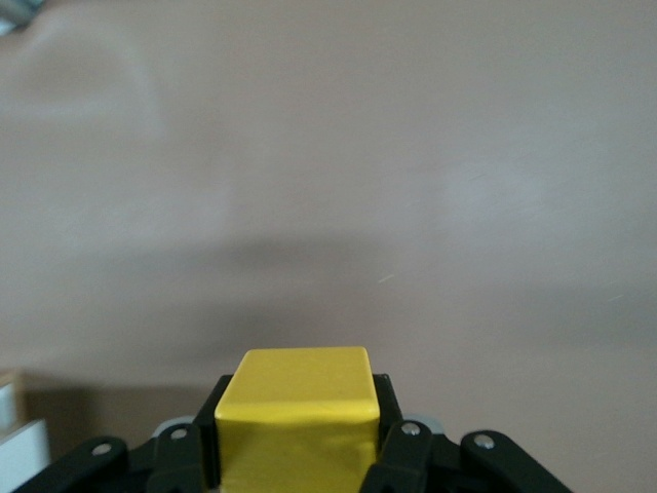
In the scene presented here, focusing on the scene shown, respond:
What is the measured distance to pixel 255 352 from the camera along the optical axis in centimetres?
16.2

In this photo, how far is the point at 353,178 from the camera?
0.38 metres

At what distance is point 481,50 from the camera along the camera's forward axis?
36.1 cm

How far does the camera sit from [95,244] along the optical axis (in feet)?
1.36

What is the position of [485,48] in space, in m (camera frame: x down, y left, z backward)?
(-0.183, -0.141, -0.361)

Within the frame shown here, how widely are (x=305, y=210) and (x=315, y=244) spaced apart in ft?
0.12

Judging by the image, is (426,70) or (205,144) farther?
(205,144)

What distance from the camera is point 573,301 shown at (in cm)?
36.6

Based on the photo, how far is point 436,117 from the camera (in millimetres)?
370

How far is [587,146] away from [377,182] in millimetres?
192

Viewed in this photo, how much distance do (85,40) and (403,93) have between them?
32.9cm

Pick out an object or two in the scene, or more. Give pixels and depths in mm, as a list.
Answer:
- block [298,402]: 123 mm

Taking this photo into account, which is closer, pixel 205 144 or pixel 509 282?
pixel 509 282

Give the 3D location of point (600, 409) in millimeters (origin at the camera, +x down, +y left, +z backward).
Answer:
(151, -252, -369)

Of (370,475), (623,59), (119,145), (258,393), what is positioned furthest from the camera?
(119,145)

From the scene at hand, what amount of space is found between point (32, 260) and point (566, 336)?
1.801ft

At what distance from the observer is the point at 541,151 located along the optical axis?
14.20 inches

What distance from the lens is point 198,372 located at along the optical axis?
412 millimetres
